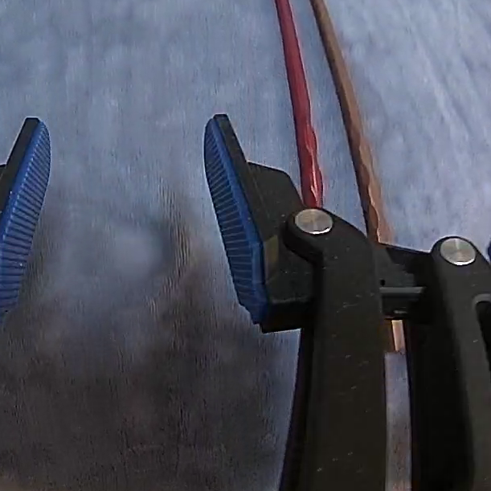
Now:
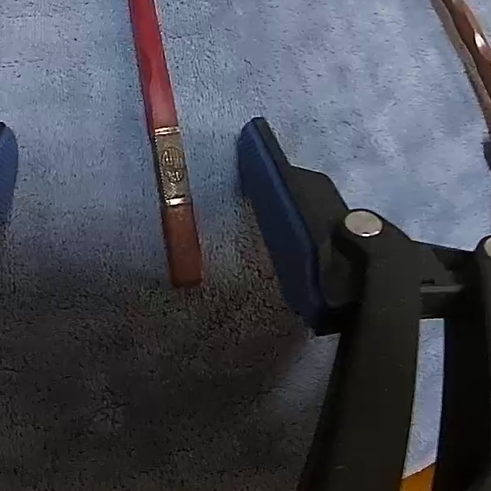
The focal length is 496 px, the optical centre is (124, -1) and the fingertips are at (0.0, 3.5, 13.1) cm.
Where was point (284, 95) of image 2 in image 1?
[391, 220]
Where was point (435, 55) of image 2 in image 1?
[489, 187]
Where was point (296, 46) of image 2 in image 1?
[401, 184]
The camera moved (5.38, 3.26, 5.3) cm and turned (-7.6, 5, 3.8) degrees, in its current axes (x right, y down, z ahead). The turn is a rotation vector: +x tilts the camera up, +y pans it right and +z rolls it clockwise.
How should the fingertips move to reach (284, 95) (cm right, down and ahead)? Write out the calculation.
Match in image 1: (391, 220)
Lens distortion: too large to triangulate
Depth ≈ 13.0 cm
Right of the camera ≈ 4.4 cm
Down from the camera ≈ 2.7 cm
From the fingertips = (right, down, depth) - fingertips = (4.4, 2.7, 13.0) - (0.0, 3.5, 13.1) = (4.4, -0.8, -0.1) cm
Is that point where the fingertips would close? maybe
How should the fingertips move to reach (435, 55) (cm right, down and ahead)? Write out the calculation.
Match in image 1: (489, 187)
Lens distortion: too large to triangulate
Depth ≈ 13.7 cm
Right of the camera ≈ 10.1 cm
Down from the camera ≈ 1.8 cm
From the fingertips = (right, down, depth) - fingertips = (10.1, 1.8, 13.7) - (0.0, 3.5, 13.1) = (10.1, -1.7, 0.6) cm
Is that point where the fingertips would close? no
